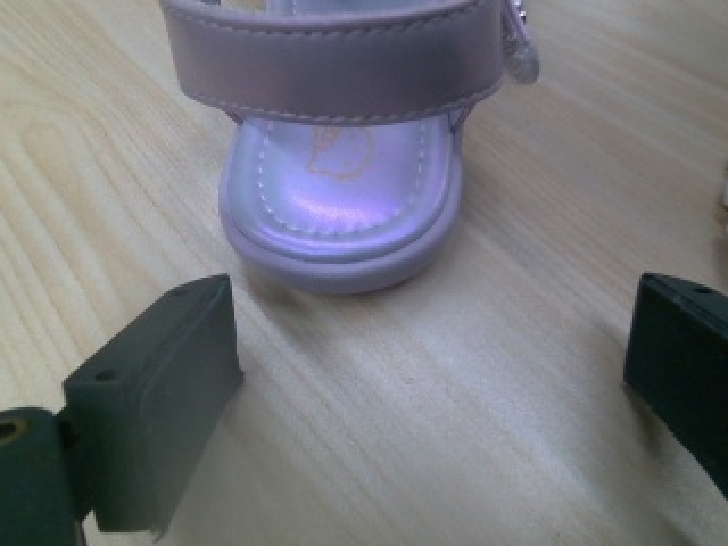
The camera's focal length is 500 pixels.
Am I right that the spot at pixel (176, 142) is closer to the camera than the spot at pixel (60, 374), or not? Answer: no
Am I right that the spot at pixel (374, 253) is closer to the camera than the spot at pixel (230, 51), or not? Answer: no
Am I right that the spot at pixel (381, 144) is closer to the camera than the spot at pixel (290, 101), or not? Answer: no
